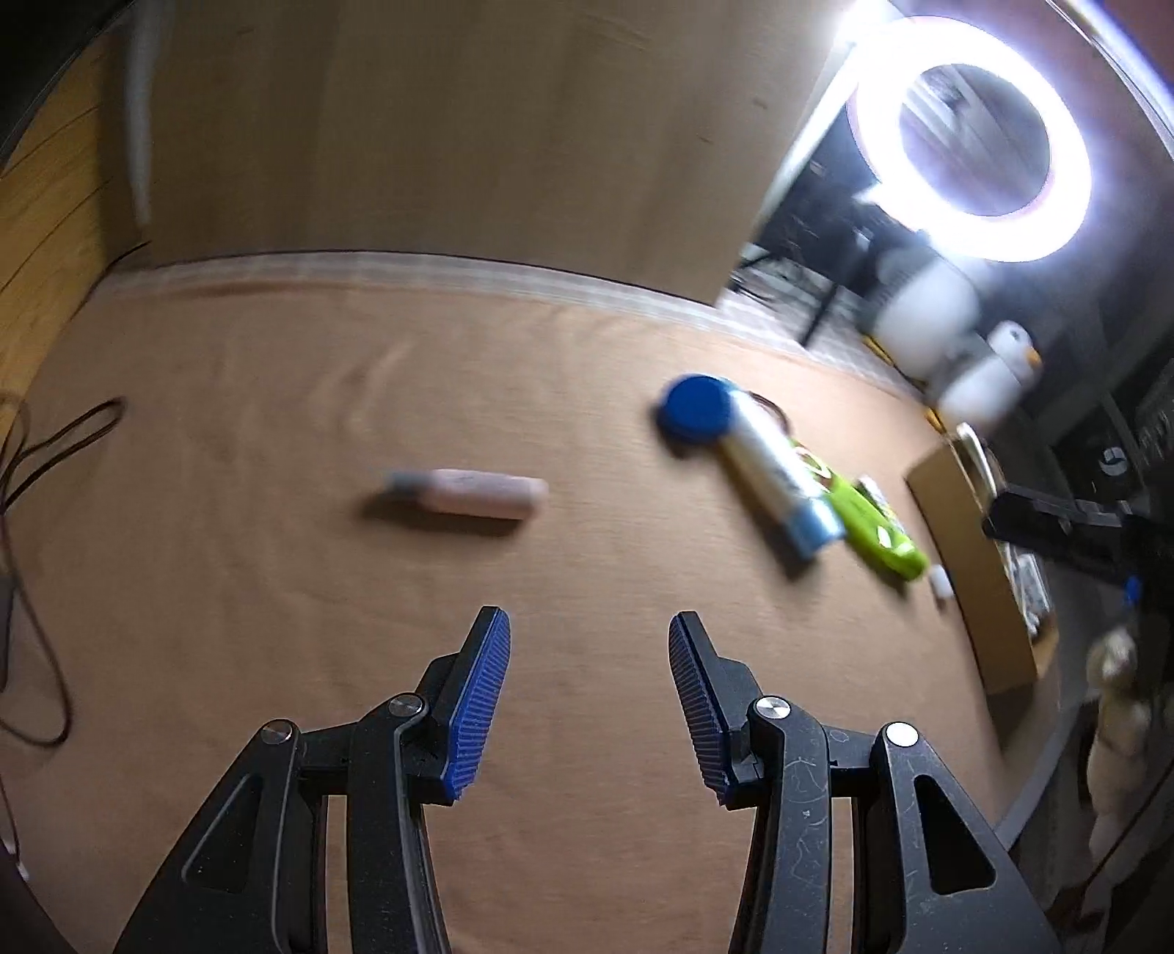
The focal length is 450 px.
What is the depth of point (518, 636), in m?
0.193
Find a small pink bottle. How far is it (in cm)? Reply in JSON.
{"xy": [470, 497], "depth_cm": 19.9}
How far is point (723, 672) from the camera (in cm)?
8.9
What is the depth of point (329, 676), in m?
0.155
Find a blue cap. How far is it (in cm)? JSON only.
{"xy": [697, 409], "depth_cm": 28.1}
